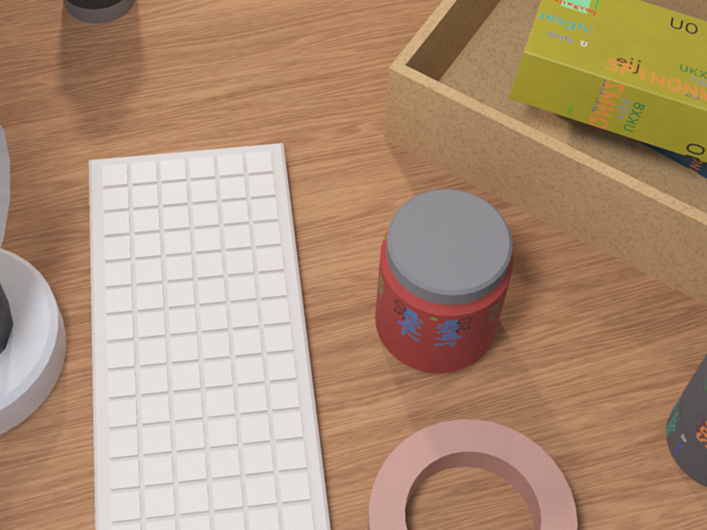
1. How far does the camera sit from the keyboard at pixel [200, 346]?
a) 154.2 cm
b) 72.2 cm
b) 72.2 cm
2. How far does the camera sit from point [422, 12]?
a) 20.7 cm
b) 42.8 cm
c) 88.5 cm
c) 88.5 cm
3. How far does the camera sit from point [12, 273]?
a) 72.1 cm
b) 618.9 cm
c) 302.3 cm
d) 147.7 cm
a) 72.1 cm
